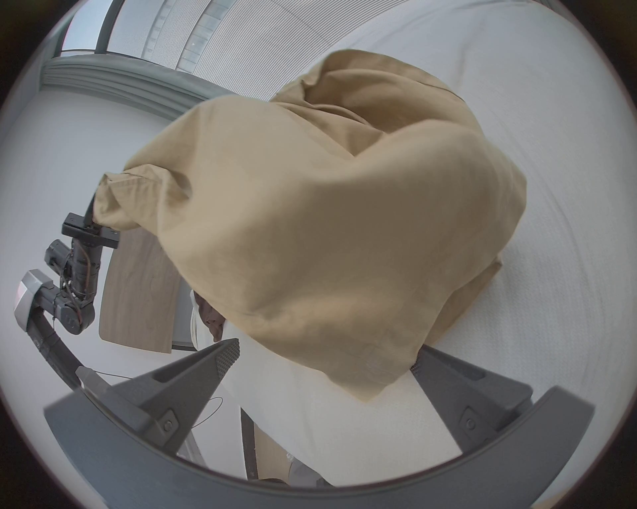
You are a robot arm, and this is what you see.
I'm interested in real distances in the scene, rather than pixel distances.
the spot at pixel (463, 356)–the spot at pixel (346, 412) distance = 10.5 centimeters
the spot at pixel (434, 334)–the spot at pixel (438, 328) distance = 0.4 centimeters
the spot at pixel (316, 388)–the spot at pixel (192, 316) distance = 80.3 centimeters
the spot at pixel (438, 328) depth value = 9.2 centimeters
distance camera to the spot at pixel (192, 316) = 67.0 centimeters
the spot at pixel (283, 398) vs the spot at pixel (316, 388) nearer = the spot at pixel (316, 388)
